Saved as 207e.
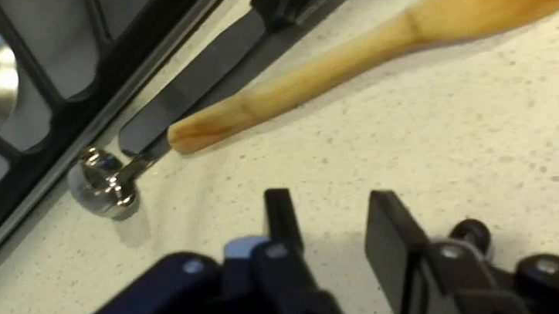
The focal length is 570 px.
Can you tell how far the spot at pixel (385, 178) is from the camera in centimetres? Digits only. 37.7
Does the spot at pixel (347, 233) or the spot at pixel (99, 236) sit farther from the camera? spot at pixel (99, 236)
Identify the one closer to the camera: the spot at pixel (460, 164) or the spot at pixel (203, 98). spot at pixel (460, 164)
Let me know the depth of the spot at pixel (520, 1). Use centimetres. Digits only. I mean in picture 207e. 34.0
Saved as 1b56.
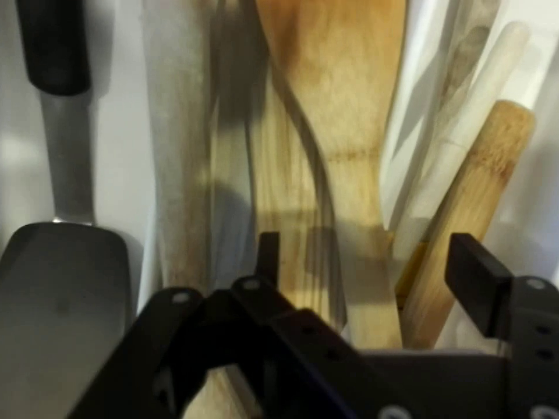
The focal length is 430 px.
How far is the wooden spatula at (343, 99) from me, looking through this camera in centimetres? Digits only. 17.3
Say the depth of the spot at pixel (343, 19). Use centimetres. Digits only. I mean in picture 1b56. 16.6
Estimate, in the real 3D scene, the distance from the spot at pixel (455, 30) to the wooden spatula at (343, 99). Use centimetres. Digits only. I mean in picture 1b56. 6.7
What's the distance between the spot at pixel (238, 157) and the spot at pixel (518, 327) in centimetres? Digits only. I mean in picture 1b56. 12.9
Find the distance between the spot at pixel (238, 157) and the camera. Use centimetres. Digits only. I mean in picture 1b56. 19.0
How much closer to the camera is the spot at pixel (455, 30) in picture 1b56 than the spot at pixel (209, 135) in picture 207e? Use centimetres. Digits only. 22.2
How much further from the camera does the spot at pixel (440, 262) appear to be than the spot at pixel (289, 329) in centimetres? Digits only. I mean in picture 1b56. 10.9
